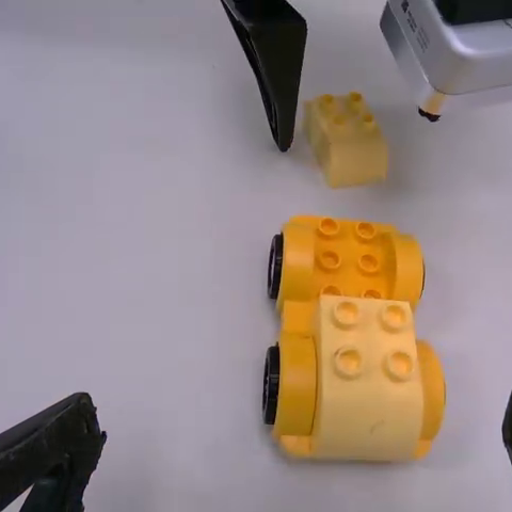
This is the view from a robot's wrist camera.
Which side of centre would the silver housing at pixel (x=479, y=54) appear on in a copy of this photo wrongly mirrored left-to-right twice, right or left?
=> Right.
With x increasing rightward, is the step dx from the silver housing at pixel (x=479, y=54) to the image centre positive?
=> No.
